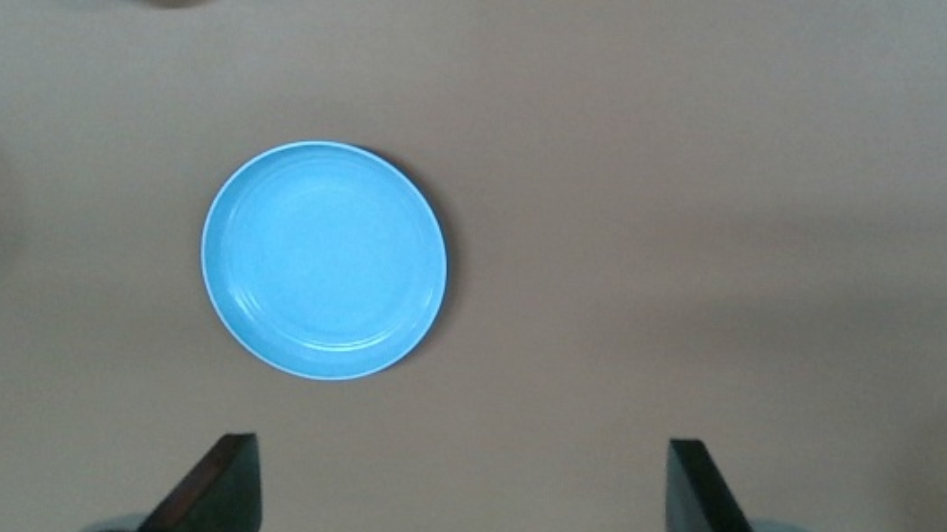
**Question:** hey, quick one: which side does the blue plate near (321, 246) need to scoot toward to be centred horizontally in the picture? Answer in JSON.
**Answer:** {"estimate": "right"}

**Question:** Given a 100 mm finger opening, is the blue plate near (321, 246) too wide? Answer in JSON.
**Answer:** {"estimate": true}

